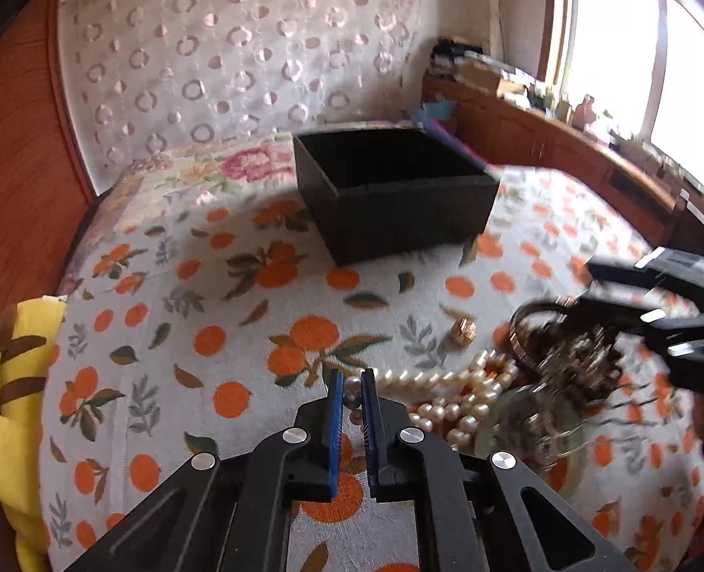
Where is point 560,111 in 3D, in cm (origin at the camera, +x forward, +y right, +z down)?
(115.0, 117.9, -102.3)

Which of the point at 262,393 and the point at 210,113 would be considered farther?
the point at 210,113

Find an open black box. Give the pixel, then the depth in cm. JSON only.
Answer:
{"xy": [391, 193], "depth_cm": 16.7}

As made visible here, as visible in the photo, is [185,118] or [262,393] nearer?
[262,393]

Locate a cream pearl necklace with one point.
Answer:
(452, 412)

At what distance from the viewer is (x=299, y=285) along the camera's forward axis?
0.618 feet

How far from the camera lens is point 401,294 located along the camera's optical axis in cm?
18.4

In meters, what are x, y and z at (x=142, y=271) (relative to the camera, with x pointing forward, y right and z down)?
(0.197, -0.171, -0.015)

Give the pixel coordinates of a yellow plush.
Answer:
(2, 386)

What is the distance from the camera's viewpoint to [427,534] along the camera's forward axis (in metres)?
0.041

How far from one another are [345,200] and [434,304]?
8.3cm

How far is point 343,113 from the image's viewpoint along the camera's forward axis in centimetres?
183.5

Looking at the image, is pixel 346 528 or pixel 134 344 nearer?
pixel 346 528

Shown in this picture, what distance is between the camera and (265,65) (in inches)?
56.03

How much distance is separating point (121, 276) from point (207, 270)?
0.295ft

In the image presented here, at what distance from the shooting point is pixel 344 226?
17.3 cm

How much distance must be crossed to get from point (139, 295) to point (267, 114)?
192.9cm

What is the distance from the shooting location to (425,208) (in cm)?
18.4

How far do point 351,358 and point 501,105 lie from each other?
175.6 centimetres

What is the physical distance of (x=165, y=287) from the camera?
0.186 meters
